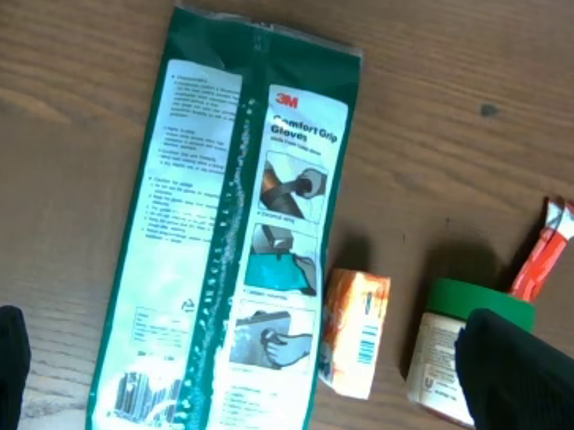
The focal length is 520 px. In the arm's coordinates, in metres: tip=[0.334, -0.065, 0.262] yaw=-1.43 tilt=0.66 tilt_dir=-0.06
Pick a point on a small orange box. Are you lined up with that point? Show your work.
Small orange box: pixel (356, 290)
Where the gripper would land if lowered vertically: (180, 278)
Gap right in the picture: about 0.110 m
Gap up in the picture: about -0.007 m
Picture right, in the arm's axes = (cos(yaw), sin(yaw)) = (cos(-1.43), sin(-1.43)) = (0.140, -0.990)
Picture up, in the arm's axes = (-sin(yaw), cos(yaw)) = (0.990, 0.140)
Move = gap right * picture right + gap up * picture up = 0.110 * (0.140, -0.990) + (-0.007) * (0.990, 0.140) = (0.008, -0.110) m
New position = tip + move = (0.334, -0.065) + (0.008, -0.110) = (0.342, -0.175) m
Distance to move = sqrt(0.008^2 + (-0.110)^2) = 0.110 m
Lined up (within 0.02 m)? 0.110 >= 0.02, so no
